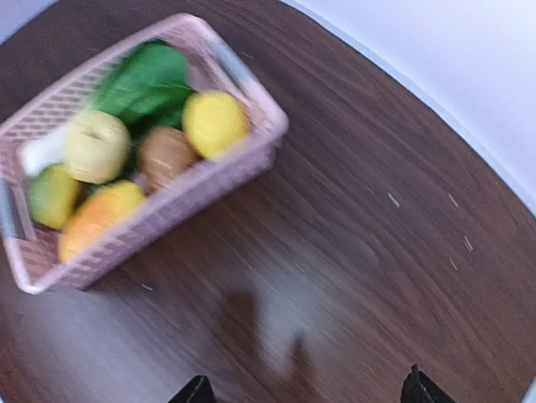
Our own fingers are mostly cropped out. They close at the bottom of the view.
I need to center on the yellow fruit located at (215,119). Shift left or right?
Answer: Left
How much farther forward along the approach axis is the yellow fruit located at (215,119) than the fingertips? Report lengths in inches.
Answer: Around 9.8 inches
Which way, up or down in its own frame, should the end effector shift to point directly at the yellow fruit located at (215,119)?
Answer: Up
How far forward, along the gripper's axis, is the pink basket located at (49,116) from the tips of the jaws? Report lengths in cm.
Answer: Around 23.6 centimetres
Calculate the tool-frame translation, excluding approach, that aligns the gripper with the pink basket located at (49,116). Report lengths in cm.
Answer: Left: 30.0 centimetres, up: 9.1 centimetres
